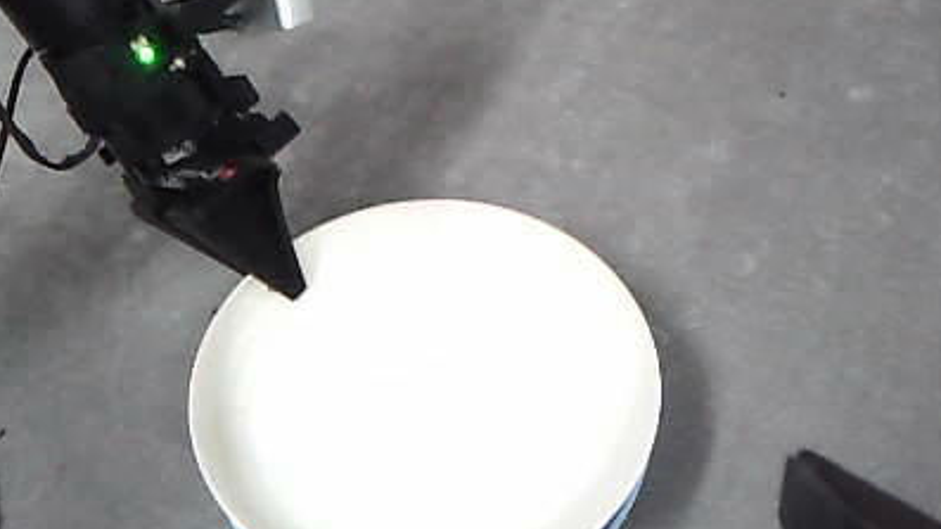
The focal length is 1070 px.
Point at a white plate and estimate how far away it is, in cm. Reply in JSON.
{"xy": [420, 430], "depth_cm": 48.4}
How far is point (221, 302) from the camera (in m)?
0.572
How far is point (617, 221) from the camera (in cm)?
56.8
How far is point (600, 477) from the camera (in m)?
0.450
